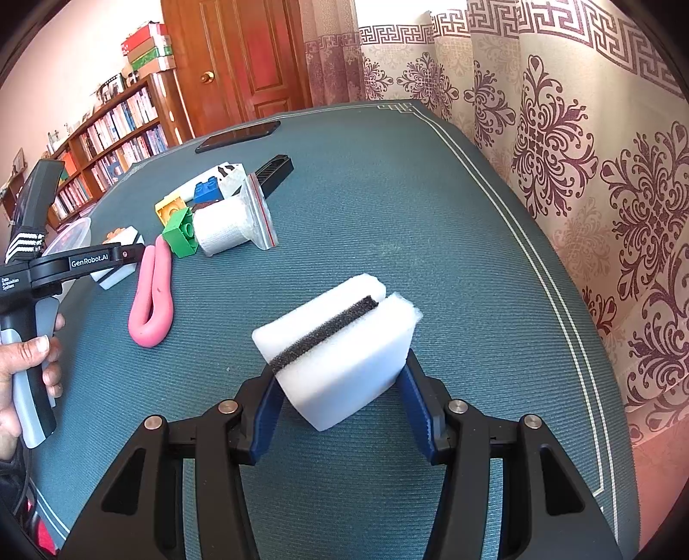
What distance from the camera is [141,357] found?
146 millimetres

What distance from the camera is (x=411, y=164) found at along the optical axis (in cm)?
25.2

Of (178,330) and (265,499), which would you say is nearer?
(265,499)

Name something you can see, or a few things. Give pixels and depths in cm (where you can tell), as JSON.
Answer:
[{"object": "pink strip", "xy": [153, 297], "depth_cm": 16.1}, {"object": "green brick", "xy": [181, 232], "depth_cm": 18.8}, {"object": "white sponge", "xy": [116, 269]}]

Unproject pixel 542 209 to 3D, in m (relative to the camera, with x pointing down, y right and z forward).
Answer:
(-0.068, 0.175, 0.171)

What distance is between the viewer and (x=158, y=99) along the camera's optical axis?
0.824 metres

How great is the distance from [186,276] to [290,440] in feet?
0.501

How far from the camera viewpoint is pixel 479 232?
0.586ft

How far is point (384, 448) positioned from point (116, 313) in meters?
0.239

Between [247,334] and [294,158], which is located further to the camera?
[294,158]

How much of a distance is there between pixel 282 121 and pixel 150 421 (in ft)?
1.754

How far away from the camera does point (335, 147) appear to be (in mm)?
304

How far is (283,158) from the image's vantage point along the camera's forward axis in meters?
0.258

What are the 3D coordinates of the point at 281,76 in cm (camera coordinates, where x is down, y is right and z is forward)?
(-106.1, -29.3, 99.7)

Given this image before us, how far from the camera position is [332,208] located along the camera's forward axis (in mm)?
214

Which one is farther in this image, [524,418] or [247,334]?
[247,334]

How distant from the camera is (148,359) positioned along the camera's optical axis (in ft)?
0.472

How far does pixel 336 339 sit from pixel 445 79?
41.7 cm
